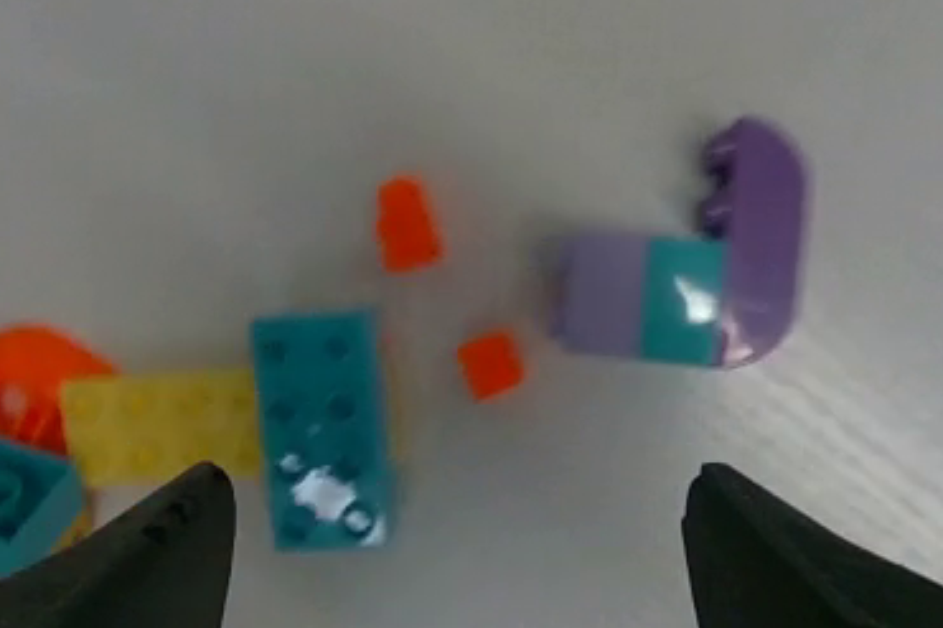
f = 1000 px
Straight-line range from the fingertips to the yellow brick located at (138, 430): 6.5 inches.
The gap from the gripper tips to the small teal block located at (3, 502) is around 7.0 inches.
